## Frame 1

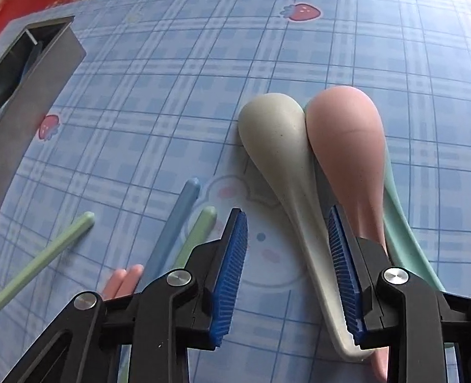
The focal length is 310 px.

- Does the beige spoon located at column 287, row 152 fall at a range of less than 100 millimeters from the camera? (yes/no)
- no
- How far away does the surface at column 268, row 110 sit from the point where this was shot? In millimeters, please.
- around 156 millimeters
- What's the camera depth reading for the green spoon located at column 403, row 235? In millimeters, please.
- around 126 millimeters
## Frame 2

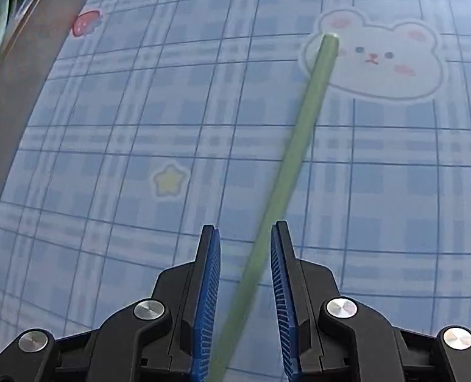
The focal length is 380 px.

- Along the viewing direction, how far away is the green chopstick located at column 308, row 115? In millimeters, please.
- around 150 millimeters
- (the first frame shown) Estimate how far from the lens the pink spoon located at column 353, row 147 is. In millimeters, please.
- around 130 millimeters
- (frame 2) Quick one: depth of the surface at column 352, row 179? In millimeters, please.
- around 139 millimeters
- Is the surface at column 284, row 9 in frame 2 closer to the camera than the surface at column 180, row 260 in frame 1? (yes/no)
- no
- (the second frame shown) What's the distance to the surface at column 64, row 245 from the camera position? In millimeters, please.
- around 171 millimeters
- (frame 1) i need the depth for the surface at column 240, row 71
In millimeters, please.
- around 195 millimeters
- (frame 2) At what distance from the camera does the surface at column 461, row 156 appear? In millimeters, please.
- around 127 millimeters
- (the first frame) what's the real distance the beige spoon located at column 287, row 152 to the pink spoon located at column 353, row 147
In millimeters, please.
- around 31 millimeters
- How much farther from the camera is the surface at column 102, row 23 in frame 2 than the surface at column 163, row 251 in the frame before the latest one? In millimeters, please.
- 66 millimeters
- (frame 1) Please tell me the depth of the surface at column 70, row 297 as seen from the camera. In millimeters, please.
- around 160 millimeters
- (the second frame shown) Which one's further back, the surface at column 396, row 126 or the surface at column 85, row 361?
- the surface at column 396, row 126
